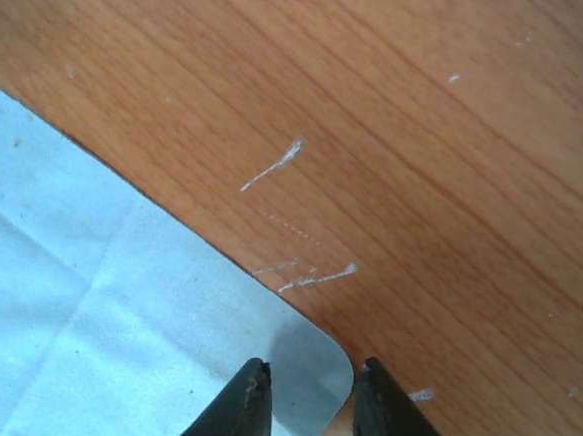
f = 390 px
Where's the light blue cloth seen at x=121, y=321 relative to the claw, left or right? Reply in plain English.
From the hand's current position, the light blue cloth is to the left.

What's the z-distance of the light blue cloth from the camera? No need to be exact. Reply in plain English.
Measured from the camera, the light blue cloth is 11 centimeters away.

